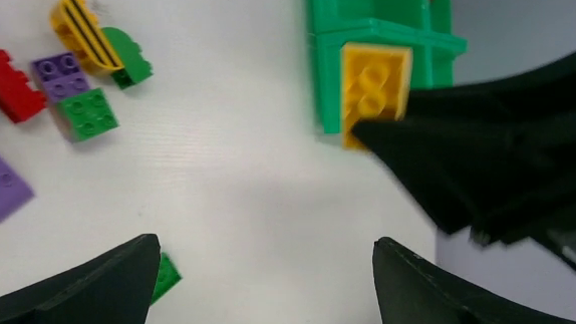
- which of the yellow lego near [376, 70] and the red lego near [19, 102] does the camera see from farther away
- the red lego
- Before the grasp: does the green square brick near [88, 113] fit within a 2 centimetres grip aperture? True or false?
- false
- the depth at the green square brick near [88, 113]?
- approximately 28.2 centimetres
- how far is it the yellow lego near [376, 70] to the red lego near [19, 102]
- approximately 23.1 centimetres
